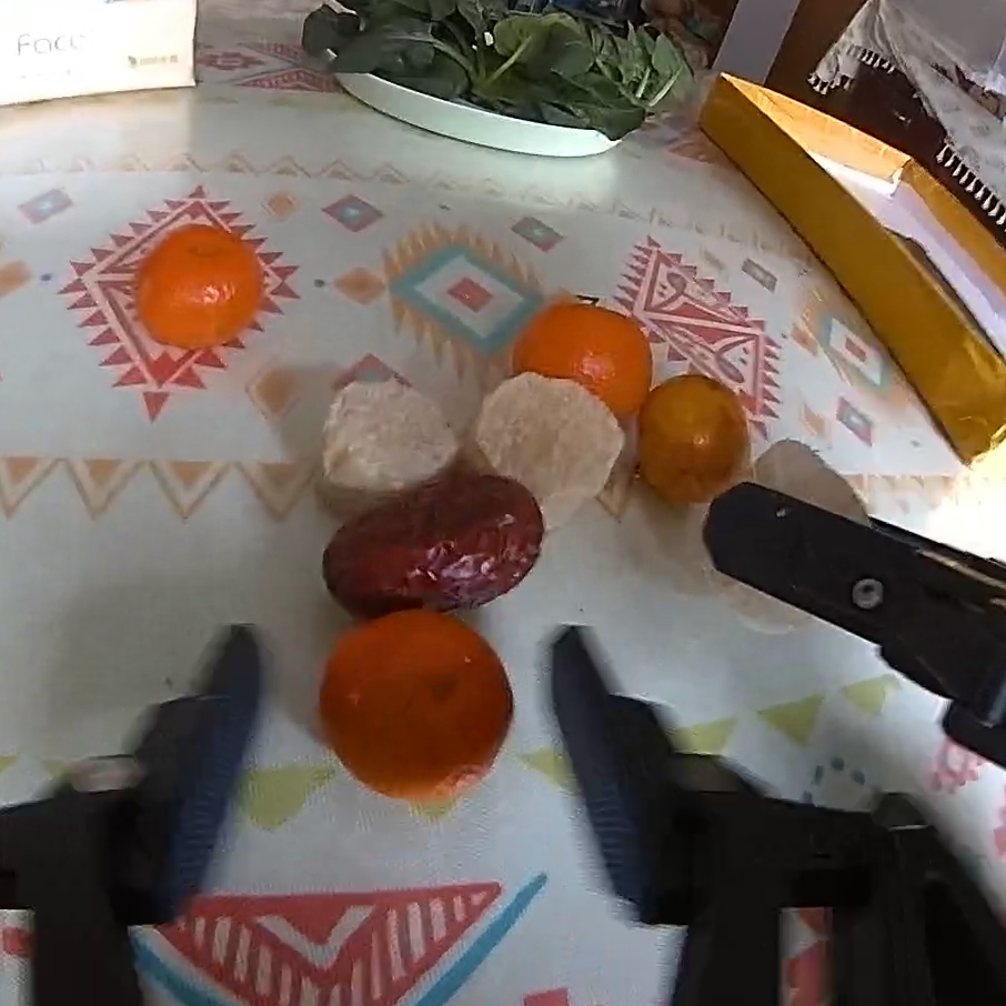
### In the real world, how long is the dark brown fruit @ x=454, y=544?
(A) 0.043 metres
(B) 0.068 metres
(A)

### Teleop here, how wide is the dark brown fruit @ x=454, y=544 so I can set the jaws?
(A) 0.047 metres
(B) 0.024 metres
(B)

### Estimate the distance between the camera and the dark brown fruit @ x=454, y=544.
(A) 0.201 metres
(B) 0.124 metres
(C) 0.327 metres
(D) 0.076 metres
(B)

